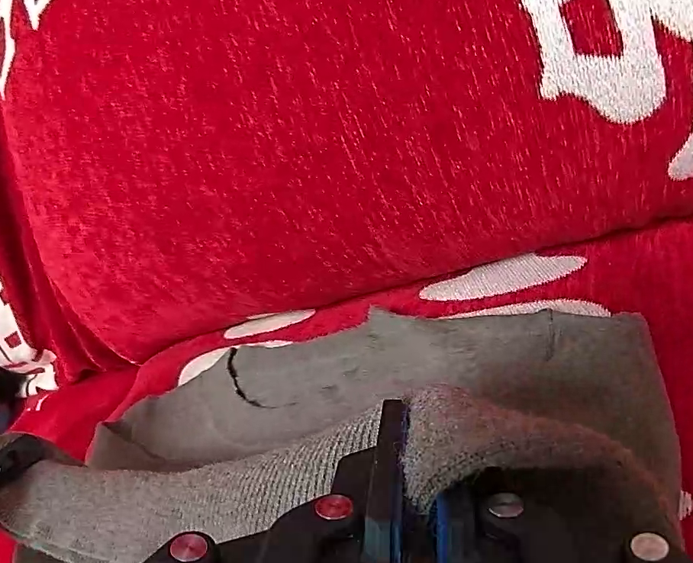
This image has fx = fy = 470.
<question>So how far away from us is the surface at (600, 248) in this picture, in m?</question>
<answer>0.235 m</answer>
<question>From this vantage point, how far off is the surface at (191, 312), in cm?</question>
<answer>35.4 cm</answer>
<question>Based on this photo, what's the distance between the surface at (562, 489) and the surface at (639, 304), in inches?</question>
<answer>5.8 in</answer>
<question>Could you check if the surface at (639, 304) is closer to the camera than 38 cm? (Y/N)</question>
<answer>Y</answer>
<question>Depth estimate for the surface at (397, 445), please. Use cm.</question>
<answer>9.7 cm</answer>
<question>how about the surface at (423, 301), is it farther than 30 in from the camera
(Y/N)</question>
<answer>N</answer>
